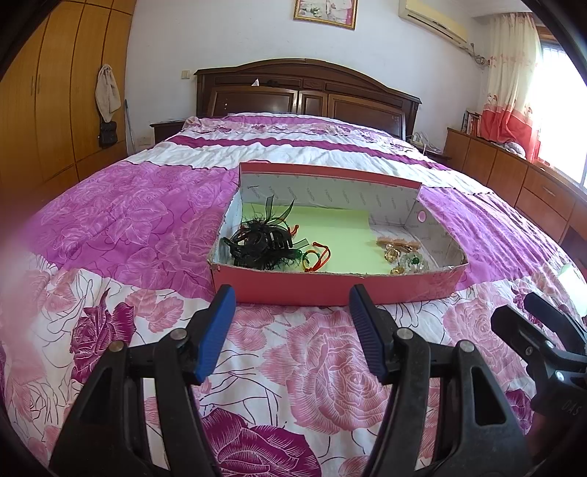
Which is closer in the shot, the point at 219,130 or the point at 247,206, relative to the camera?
the point at 247,206

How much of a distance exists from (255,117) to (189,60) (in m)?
1.026

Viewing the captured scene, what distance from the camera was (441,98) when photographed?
1600 mm

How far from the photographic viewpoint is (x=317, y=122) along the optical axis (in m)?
1.327

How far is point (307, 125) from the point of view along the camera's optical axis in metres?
1.286

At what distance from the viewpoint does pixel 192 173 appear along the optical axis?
47.0 cm

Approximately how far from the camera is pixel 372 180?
297 millimetres

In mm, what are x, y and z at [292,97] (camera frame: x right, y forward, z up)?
(25, 1606, 1117)

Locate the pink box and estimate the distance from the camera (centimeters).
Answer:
(341,290), 18.8 centimeters

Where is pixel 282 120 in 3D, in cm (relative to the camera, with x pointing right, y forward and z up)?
(-4.8, 136.1, 75.3)

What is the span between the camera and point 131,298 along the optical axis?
169mm

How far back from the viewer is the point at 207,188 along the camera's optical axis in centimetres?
36.0

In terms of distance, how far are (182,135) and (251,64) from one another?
110.4cm

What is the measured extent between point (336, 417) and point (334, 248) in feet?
0.651

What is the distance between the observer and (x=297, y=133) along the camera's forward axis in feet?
3.571

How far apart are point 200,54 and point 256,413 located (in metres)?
2.275

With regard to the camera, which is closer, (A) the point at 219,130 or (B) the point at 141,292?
(B) the point at 141,292

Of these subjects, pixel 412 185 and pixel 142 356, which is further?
pixel 412 185
